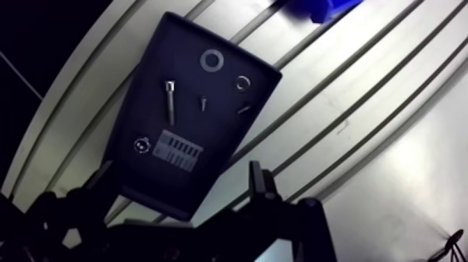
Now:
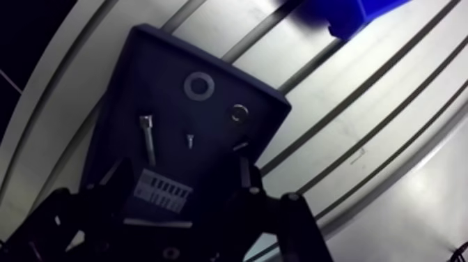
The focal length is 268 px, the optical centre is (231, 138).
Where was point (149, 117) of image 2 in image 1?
[172, 82]
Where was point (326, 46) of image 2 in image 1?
[311, 32]
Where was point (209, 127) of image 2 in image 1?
[219, 94]
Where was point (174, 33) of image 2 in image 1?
[194, 21]
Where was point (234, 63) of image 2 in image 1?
[239, 44]
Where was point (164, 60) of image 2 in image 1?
[185, 40]
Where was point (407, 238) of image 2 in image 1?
[397, 215]
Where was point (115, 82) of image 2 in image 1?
[147, 54]
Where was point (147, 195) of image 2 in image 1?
[164, 154]
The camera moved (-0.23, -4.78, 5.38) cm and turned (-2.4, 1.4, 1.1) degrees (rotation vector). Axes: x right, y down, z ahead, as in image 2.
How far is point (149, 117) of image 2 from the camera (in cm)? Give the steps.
In image 1: (172, 82)
Lens distortion: small
With the camera's turn undone = (172, 82) rotated by (2.4, -1.4, -1.1) degrees = (163, 71)
Disparity in y = 71 - 117 = -46 px
Pixels from centre = 71 - 138 = -67 px
Depth = (focal length * move down - pixels from centre * move ahead) / disparity = (268 * (-4.78) - (-67) * 5.38) / (-46) = (-1281.04 - (-360.46)) / (-46) = -920.58 / (-46) = 20.0 cm
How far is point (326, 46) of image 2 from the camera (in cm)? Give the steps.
In image 1: (311, 32)
Lens distortion: too large to triangulate
Depth by eye: about 20.7 cm
